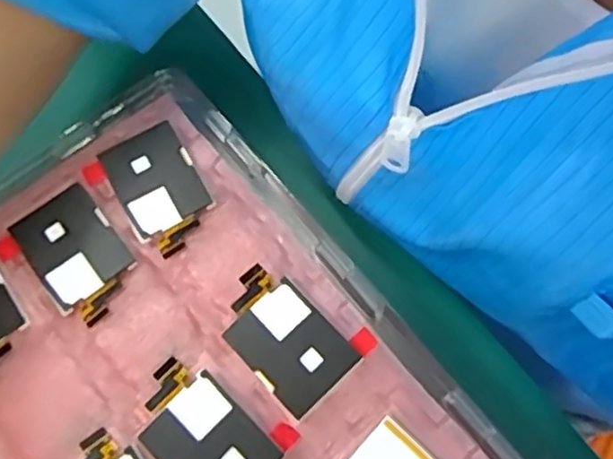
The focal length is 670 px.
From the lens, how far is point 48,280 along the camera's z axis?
0.949ft

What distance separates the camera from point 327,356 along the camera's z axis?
0.885 ft

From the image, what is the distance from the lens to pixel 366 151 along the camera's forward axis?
24.3cm

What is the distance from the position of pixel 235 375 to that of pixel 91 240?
8.4 cm

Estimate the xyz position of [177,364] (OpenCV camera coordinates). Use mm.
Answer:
(-50, 53, 276)

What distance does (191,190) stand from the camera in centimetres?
29.8

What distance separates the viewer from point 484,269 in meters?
0.258

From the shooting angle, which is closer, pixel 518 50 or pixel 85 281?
pixel 518 50

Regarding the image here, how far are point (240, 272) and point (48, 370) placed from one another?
0.083 metres

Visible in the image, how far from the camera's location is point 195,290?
28.4 cm

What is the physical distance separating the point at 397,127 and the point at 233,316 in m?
0.114

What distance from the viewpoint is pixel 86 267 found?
0.290 m

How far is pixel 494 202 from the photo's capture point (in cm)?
23.0

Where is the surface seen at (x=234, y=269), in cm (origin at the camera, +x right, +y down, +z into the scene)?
(-2.9, 1.6, 28.5)

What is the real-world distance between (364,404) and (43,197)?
0.541 ft

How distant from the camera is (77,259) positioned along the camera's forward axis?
291 millimetres

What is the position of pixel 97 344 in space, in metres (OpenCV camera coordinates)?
(-0.082, 0.045, 0.280)

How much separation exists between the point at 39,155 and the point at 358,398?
181 mm

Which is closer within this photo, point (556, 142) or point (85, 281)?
point (556, 142)

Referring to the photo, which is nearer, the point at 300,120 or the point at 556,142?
the point at 556,142

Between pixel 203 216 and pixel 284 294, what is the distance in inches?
1.99
